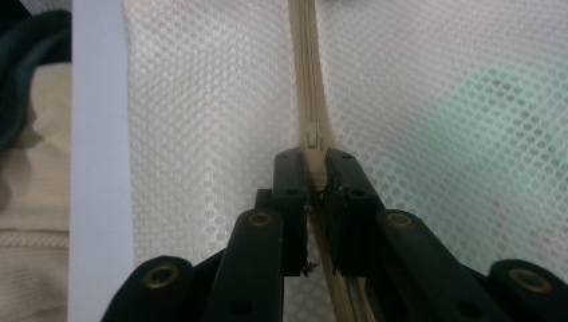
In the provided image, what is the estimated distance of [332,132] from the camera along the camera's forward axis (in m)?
0.111

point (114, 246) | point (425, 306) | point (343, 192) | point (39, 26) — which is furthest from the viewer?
point (39, 26)

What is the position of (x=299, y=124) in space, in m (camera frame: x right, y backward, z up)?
(0.006, -0.114, 0.014)

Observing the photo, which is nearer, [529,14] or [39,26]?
[529,14]

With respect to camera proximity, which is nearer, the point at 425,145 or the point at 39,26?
the point at 425,145

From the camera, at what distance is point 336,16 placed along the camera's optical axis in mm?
136

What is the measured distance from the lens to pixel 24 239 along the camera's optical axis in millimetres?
167

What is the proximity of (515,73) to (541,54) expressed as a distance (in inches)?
0.57

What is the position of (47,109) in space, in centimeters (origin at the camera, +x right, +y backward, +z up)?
(-16.0, -19.5, 3.5)

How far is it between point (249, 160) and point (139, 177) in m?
0.049

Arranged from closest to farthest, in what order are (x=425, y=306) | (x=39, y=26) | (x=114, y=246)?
(x=425, y=306)
(x=114, y=246)
(x=39, y=26)

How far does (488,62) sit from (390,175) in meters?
0.074

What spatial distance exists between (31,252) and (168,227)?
113 mm

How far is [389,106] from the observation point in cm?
13.3

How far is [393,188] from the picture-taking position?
11.3 cm

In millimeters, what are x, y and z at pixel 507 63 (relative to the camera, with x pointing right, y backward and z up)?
(103, -134, 45)

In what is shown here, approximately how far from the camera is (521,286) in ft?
0.171

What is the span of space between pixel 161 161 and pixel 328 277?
0.275ft

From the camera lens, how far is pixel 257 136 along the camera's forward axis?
0.125m

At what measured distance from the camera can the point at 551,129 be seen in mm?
126

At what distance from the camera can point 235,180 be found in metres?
0.124

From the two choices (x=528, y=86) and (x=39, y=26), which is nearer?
(x=528, y=86)

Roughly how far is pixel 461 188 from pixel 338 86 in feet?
0.229
